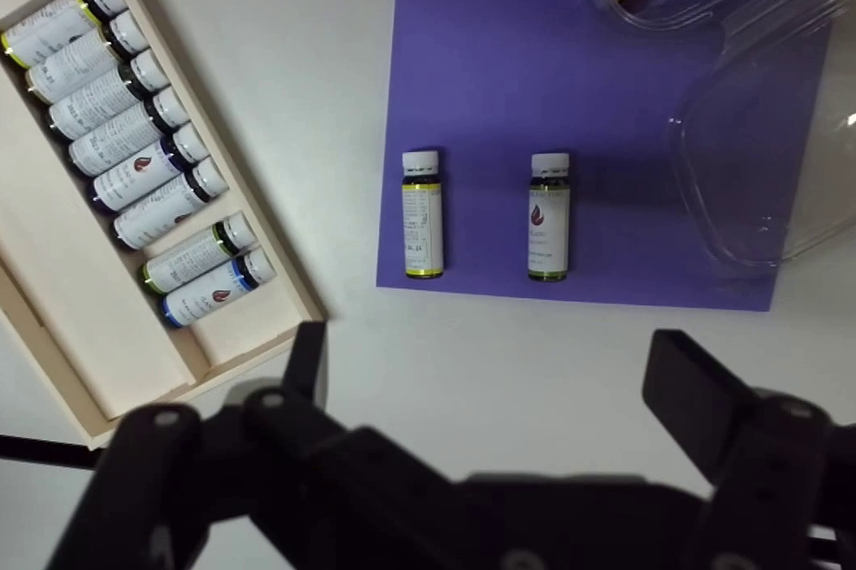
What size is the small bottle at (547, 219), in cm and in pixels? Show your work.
Actual size ≈ 7.7 cm
Edges: (546, 281), (550, 154)
Size in the image = √((550 - 546)² + (281 - 154)²) = 127 px
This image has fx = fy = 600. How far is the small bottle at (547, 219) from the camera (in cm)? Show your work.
Distance = focal length · actual size / size in the image = 600 · 7.7 / 127 = 36.4 cm
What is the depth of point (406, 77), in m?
0.367
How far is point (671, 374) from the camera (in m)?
0.148
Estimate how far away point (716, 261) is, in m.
0.386
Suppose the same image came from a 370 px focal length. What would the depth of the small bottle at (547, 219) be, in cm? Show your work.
Distance = focal length · actual size / size in the image = 370 · 7.7 / 127 = 22.4 cm
